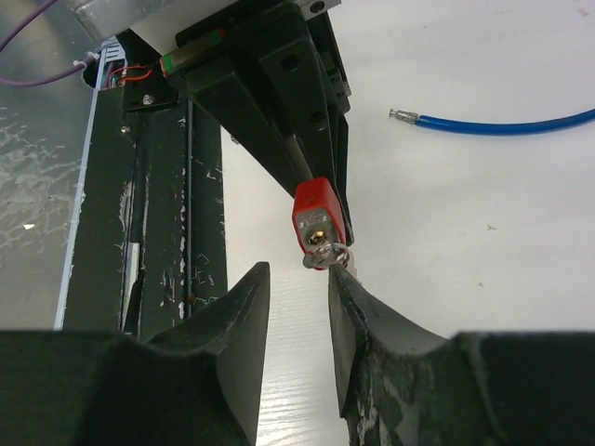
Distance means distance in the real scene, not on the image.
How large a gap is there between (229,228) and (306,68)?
0.261 meters

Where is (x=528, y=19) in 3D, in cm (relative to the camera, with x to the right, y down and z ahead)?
(30.6, -27.9, 48.4)

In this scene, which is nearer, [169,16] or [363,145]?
[169,16]

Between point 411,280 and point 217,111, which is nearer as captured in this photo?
point 217,111

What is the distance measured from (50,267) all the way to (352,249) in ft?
1.035

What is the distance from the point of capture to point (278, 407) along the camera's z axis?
1.005 ft

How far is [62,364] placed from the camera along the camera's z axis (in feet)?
0.108

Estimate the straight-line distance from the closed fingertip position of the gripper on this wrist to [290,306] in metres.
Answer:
0.202

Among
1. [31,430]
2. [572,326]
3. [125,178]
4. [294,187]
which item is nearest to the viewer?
[31,430]

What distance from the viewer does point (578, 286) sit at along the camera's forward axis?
12.91 inches

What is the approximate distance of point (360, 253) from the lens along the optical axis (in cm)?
36.0

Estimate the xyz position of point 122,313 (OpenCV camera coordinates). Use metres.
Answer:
(-0.173, 0.084, 0.351)

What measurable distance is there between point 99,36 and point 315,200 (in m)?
0.096

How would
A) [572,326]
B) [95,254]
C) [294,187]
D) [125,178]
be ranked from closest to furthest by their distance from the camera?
[294,187]
[572,326]
[95,254]
[125,178]

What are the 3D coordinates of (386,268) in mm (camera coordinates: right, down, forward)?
(82, 39, 351)

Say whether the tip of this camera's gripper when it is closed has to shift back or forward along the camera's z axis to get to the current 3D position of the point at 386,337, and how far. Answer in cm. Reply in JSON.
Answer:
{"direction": "back", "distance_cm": 7.6}

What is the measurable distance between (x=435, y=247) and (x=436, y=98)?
7.76 inches

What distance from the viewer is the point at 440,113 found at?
0.427 metres

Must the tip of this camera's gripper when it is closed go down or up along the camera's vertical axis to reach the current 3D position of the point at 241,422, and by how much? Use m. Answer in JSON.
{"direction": "down", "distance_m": 0.023}

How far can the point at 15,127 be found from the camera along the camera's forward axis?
0.471m

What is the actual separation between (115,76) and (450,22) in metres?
0.468

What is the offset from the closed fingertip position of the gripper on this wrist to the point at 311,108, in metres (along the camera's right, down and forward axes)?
(0.006, -0.072, 0.013)

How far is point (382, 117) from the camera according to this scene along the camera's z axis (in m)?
0.432

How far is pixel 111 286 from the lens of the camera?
1.189ft

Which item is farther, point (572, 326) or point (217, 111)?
point (572, 326)

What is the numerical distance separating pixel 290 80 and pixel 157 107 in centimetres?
37.2

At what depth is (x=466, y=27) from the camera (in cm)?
48.8
